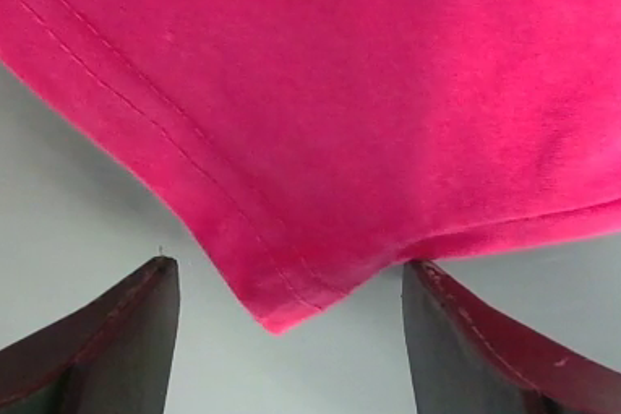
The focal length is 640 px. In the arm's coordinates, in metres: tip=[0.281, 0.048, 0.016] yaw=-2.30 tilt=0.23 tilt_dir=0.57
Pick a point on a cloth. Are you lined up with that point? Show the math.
Cloth: at (375, 34)
Going straight down, the gripper lands at: (287, 272)
Gap right in the image ≈ 0.014 m
Gap up in the image ≈ 0.064 m
Image right, in the arm's axes = (cos(yaw), sin(yaw)) = (cos(-2.30), sin(-2.30)) = (-0.666, -0.746)
Image up, in the arm's axes = (-sin(yaw), cos(yaw)) = (0.746, -0.666)
Move = gap right × image right + gap up × image up = 0.014 × (-0.666, -0.746) + 0.064 × (0.746, -0.666) = (0.038, -0.053) m
Goal = tip + move = (0.281, 0.048) + (0.038, -0.053) = (0.319, -0.005) m
Distance to move = √(0.038² + (-0.053)²) = 0.065 m
Lined up (within 0.02 m)? 0.065 ≥ 0.02, so no
